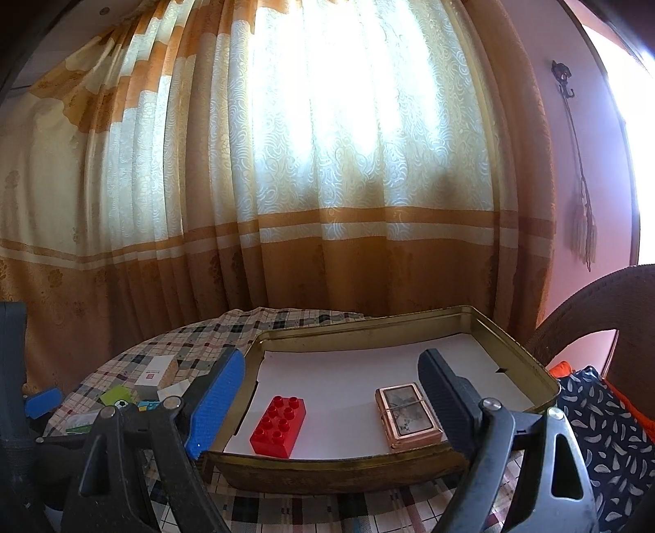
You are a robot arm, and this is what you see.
Q: What's the distance to the point at (307, 412) from the camera position, in mm?
A: 229 millimeters
Q: What's the distance to the point at (166, 227) from the camera position, in mm?
A: 658 millimeters
Q: What's the distance to the point at (451, 209) from the camera position, in mm?
A: 495 millimeters
Q: What's the distance to the point at (258, 167) from the camera position, in mm?
A: 519 millimeters
